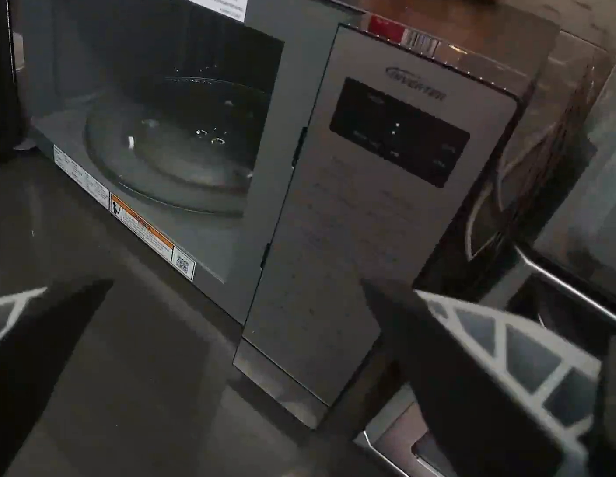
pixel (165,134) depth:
52.3 centimeters
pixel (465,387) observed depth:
8.2 centimeters
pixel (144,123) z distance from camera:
52.8 centimeters
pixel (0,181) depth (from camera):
44.9 centimeters
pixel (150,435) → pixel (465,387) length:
30.7 centimeters
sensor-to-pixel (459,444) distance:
8.4 centimeters
